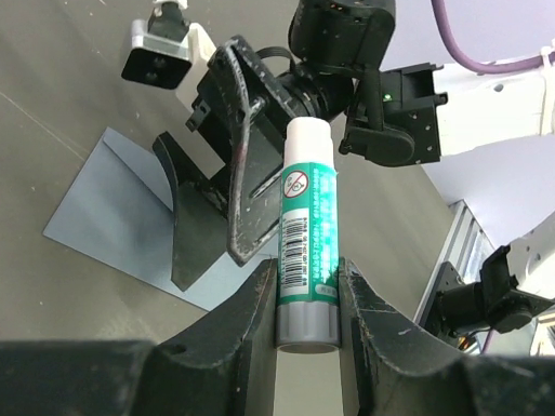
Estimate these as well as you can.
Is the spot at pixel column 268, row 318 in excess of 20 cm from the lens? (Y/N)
N
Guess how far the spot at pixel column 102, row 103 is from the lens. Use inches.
Estimated at 14.5 in.
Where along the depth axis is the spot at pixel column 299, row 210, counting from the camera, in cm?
Estimated at 13.3 cm.
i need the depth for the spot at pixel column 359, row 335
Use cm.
The camera is 8.5 cm from the spot at pixel column 359, row 335.
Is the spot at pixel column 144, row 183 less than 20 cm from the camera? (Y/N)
N
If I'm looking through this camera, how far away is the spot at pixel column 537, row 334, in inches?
Looks like 31.3 in.
